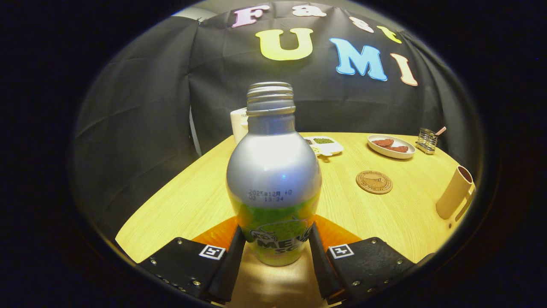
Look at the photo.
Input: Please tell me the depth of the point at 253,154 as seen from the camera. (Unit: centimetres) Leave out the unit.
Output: 7.6
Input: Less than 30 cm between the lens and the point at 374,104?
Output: Nope.
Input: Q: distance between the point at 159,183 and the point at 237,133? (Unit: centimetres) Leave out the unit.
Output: 57.7
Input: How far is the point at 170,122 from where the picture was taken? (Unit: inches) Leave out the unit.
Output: 21.5
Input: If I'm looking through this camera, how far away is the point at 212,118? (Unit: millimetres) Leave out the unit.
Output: 679
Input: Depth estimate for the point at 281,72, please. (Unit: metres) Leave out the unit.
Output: 0.537
